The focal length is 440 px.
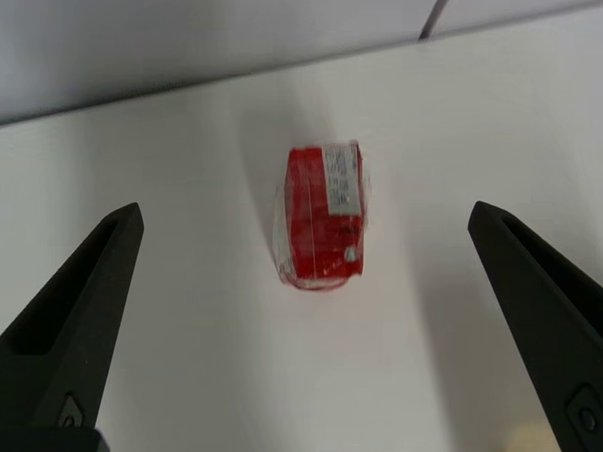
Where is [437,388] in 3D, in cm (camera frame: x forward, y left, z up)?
(23.0, -7.2, -8.6)

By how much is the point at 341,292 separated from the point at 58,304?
0.171 meters

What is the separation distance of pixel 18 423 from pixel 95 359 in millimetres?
26

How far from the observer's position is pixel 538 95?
0.261m

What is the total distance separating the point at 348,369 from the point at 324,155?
0.420 ft

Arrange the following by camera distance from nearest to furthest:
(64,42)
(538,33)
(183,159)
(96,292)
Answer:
(96,292) < (64,42) < (183,159) < (538,33)

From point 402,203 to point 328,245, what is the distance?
0.112m

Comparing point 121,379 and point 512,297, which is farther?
point 121,379

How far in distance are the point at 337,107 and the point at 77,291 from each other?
0.199 m

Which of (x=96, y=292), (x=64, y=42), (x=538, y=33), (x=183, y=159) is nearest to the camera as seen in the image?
(x=96, y=292)

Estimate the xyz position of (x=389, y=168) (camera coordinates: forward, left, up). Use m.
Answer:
(0.251, -0.050, 0.033)

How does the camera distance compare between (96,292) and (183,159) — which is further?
(183,159)

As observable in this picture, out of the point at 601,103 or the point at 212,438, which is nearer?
the point at 212,438

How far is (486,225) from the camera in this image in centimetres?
11.7

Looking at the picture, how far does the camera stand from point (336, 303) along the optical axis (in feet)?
0.775

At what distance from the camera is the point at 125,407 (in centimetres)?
22.3

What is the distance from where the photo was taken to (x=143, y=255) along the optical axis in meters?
0.238

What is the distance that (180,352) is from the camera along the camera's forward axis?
9.01 inches

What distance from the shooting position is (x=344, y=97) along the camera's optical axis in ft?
0.845

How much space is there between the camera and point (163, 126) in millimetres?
251

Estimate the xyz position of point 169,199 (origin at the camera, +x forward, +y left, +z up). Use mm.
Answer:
(243, 75, 15)

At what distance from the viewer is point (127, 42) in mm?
219
